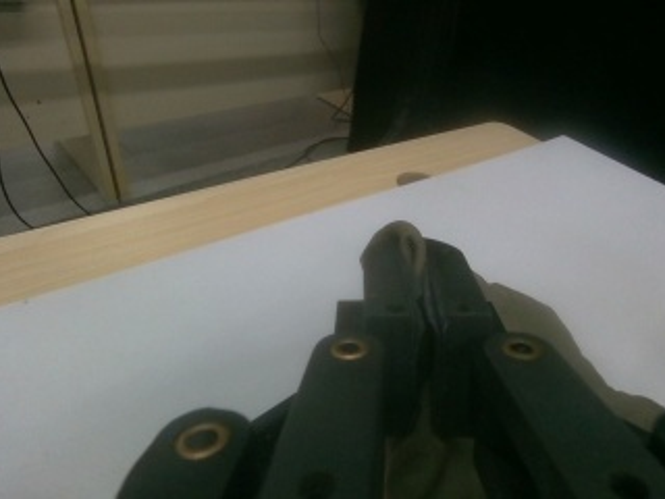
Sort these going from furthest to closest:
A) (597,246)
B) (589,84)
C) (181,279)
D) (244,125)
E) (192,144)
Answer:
(244,125)
(192,144)
(589,84)
(597,246)
(181,279)

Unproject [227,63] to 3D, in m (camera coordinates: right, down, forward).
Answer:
(-0.328, -0.587, 1.448)

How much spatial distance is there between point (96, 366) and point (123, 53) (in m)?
1.250

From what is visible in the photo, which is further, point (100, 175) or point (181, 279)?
point (100, 175)

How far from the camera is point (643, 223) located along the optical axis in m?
0.426

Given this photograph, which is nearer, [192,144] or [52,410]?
[52,410]

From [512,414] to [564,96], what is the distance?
1349 millimetres

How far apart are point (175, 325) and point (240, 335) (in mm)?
39

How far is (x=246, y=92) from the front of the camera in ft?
5.075

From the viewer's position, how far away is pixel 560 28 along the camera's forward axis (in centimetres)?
115.5

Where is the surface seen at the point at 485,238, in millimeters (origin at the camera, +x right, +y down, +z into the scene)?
(132, -10, 379)

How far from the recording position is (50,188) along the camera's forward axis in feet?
4.606

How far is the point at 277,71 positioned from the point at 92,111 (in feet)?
1.961

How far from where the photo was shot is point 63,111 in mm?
1232

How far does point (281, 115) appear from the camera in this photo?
6.845 ft

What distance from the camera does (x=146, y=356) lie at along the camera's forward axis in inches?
10.10

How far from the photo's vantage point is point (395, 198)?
413 mm
